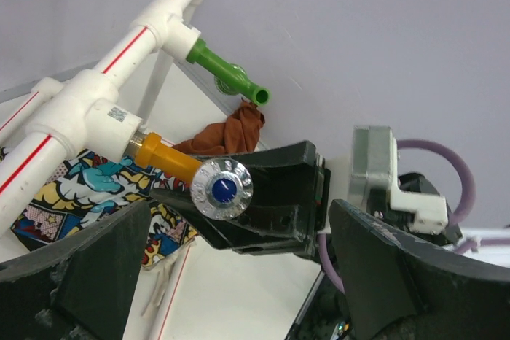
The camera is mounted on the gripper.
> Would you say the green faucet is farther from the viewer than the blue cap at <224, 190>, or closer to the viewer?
farther
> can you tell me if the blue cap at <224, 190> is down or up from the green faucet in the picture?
down
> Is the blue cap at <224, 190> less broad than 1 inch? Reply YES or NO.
YES
